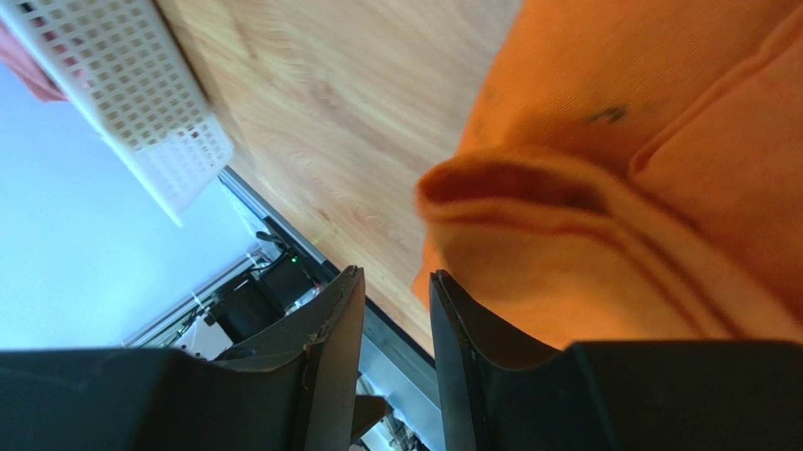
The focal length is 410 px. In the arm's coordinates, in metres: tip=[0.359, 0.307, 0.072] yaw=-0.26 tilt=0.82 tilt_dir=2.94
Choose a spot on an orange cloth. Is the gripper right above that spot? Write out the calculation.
Orange cloth: at (611, 201)
Spot straight below the gripper: (491, 192)
Gap right in the picture: about 0.046 m
Gap up in the picture: about 0.050 m, after correcting for the viewing angle (in raw pixels, the point is below the landing spot)
Picture right, in the arm's axes = (cos(yaw), sin(yaw)) = (cos(-0.26), sin(-0.26)) = (0.966, -0.257)
Picture up, in the arm's axes = (-sin(yaw), cos(yaw)) = (0.257, 0.966)
Move = gap right * picture right + gap up * picture up = 0.046 * (0.966, -0.257) + 0.050 * (0.257, 0.966) = (0.057, 0.036) m
New position = tip + move = (0.359, 0.307) + (0.057, 0.036) = (0.416, 0.343) m
Length of the move = sqrt(0.057^2 + 0.036^2) = 0.067 m
Lined up (within 0.02 m)? 0.067 >= 0.02, so no
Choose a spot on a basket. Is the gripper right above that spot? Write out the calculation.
Basket: at (98, 42)
Spot straight below the gripper: (491, 192)
Gap right in the picture: about -0.353 m
Gap up in the picture: about -0.042 m, after correcting for the viewing angle (in raw pixels, the point is above the landing spot)
Picture right, in the arm's axes = (cos(yaw), sin(yaw)) = (cos(-0.26), sin(-0.26)) = (0.966, -0.257)
Picture up, in the arm's axes = (-sin(yaw), cos(yaw)) = (0.257, 0.966)
Move = gap right * picture right + gap up * picture up = -0.353 * (0.966, -0.257) + (-0.042) * (0.257, 0.966) = (-0.352, 0.050) m
New position = tip + move = (0.359, 0.307) + (-0.352, 0.050) = (0.007, 0.357) m
Length of the move = sqrt((-0.352)^2 + 0.050^2) = 0.356 m
Lined up (within 0.02 m)? 0.356 >= 0.02, so no
